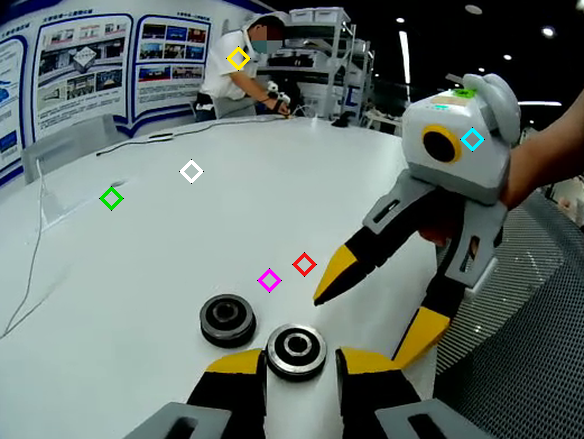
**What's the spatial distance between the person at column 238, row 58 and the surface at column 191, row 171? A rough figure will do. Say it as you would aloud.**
one hundred twenty-one centimetres

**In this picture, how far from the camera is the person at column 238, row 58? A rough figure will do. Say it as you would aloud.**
one hundred twenty-five centimetres

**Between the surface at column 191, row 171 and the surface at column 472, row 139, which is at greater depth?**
the surface at column 191, row 171

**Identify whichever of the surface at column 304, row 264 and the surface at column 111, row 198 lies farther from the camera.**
the surface at column 111, row 198

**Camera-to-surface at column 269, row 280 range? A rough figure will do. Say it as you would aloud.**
twenty-three centimetres

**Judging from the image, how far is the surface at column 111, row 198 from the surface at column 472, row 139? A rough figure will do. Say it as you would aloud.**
fifty-two centimetres

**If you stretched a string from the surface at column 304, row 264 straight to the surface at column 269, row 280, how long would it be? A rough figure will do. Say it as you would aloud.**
four centimetres

